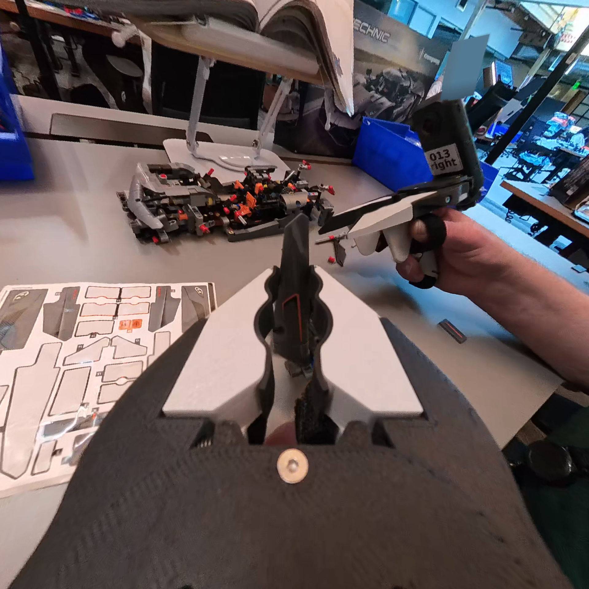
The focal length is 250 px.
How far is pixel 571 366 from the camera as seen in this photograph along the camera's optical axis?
0.28 metres

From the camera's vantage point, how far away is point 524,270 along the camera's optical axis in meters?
0.26

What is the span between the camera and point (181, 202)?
10.42 inches

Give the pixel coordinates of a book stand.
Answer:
(223, 156)

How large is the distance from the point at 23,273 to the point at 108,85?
1.42 meters

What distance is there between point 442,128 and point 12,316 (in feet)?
1.35

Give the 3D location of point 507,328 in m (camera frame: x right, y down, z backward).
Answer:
(0.260, 0.041, -0.302)

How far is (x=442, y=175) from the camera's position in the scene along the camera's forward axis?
29.1cm

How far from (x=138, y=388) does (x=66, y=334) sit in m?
0.17

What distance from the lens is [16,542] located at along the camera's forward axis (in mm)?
117

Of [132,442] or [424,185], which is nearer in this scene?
[132,442]

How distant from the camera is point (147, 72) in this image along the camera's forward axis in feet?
3.08

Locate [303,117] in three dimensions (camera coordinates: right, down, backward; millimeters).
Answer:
(20, -393, -549)

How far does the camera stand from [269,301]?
10.4 centimetres

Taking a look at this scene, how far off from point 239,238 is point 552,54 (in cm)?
768.2

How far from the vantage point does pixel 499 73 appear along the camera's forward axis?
2414 millimetres

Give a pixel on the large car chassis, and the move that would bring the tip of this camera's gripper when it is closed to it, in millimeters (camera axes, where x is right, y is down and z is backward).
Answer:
(223, 201), offset (-86, -97, -147)

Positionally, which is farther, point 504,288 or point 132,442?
point 504,288

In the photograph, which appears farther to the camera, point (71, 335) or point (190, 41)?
point (190, 41)

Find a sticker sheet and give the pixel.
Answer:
(95,334)
